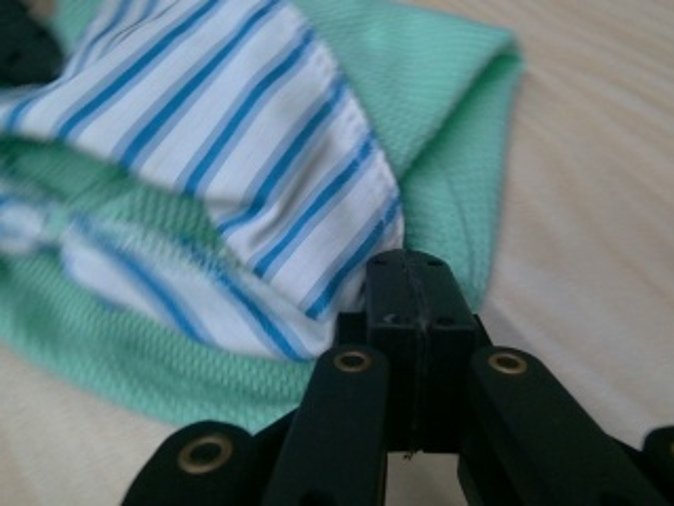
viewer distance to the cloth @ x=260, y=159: 12.0 cm.
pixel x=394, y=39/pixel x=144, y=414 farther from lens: Pixel x=394, y=39.
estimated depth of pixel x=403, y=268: 8.9 cm.
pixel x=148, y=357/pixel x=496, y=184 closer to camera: Pixel x=148, y=357.
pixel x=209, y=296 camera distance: 10.1 cm.
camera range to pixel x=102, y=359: 10.1 cm.
